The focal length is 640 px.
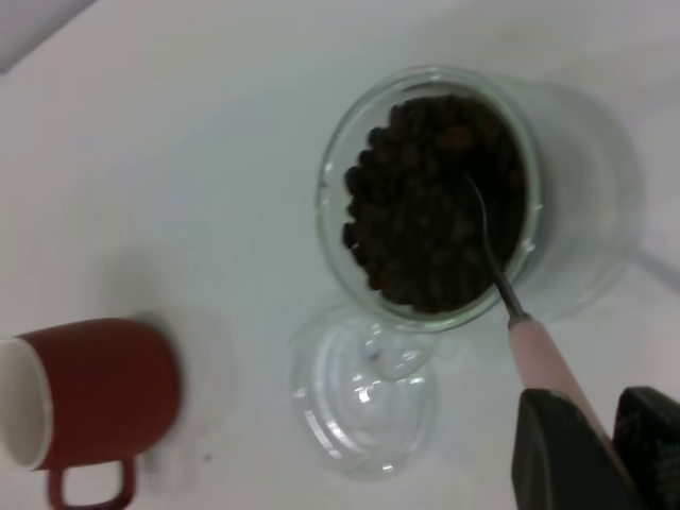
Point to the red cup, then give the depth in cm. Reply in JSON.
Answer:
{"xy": [91, 397], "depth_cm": 36.9}

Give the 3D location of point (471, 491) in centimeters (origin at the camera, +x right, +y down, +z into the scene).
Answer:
(6.0, 10.1, 28.6)

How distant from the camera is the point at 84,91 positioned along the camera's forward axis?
0.492m

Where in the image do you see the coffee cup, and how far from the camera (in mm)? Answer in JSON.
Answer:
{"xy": [429, 196], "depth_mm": 222}

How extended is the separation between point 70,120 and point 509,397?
0.399m

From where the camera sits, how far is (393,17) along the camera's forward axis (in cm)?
31.2

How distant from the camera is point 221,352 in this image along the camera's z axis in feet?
1.292

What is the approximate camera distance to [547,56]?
26.4cm

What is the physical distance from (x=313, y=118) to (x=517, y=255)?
172 millimetres

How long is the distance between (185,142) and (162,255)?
7.6 cm

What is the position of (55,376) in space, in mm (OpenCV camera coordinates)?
(-153, 64, 359)

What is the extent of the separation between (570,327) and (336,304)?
12.0 centimetres

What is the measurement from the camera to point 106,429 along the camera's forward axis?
0.378 meters

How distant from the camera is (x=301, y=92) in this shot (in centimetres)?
35.0

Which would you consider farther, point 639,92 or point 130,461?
point 130,461

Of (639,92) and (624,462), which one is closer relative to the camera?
(624,462)

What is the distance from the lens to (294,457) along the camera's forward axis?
0.355 metres

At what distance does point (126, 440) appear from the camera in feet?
1.291

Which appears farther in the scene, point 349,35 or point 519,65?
point 349,35
